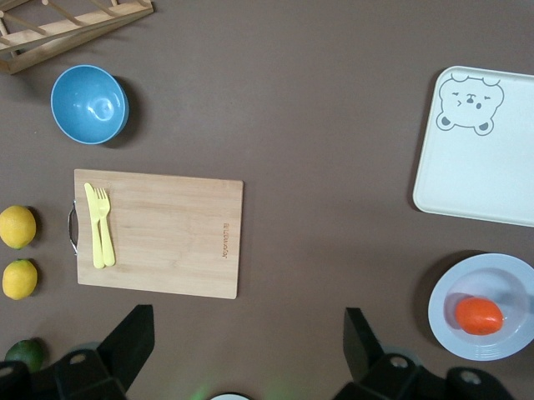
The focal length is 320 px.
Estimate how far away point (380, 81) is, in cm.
58.6
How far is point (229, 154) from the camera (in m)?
0.617
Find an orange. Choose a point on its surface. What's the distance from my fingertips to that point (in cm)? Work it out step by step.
Where the fingertips would meet: at (249, 325), depth ~ 16.4 cm
Orange: at (479, 316), depth ~ 59.8 cm
Forward = object depth - fingertip depth = 59.8 - 16.4 = 43.4 cm
Right of the fingertips ~ 40.2 cm
Down from the fingertips ~ 14.8 cm
Distance = sqrt(forward**2 + right**2 + down**2) = sqrt(43.4**2 + 40.2**2 + 14.8**2) = 61.0 cm
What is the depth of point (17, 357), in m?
0.648
